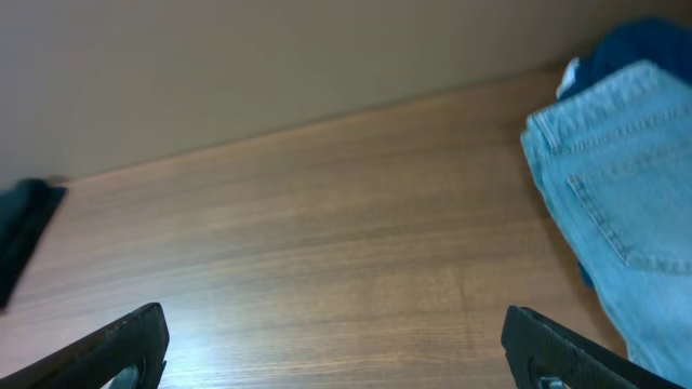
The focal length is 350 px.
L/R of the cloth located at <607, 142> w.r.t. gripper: right
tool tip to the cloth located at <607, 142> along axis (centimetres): 30.3
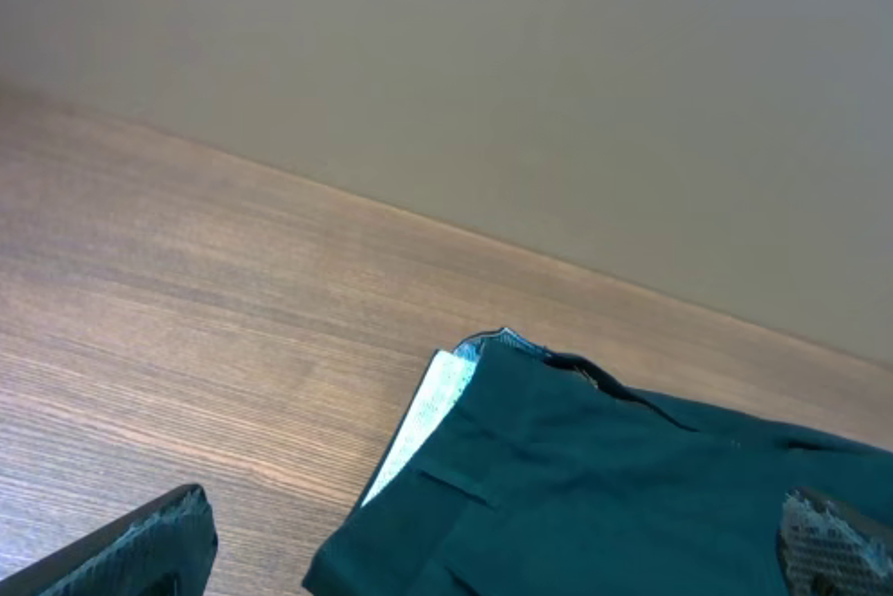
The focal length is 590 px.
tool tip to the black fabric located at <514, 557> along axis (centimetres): 12.8
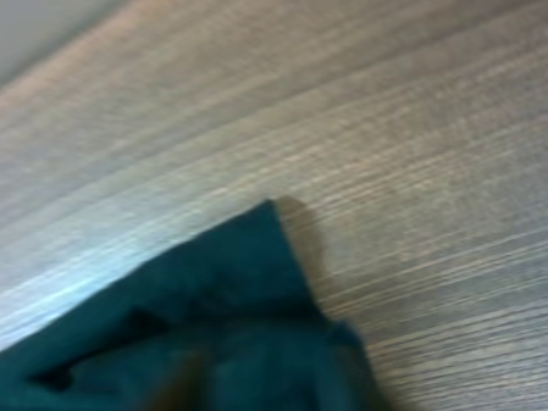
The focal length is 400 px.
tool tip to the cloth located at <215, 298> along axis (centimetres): 9.1
